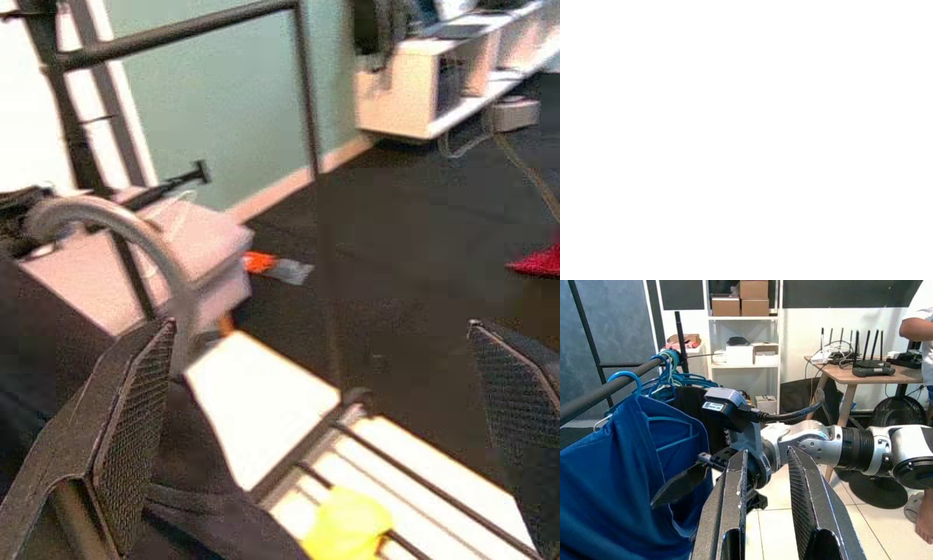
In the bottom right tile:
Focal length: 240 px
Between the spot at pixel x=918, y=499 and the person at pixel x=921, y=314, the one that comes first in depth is the person at pixel x=921, y=314.
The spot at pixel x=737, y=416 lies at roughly 0.267 metres from the camera.
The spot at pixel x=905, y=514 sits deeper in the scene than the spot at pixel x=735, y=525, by 1.135 metres.
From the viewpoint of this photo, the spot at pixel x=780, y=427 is 0.338 metres away.
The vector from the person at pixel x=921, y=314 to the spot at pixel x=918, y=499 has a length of 0.898 metres.
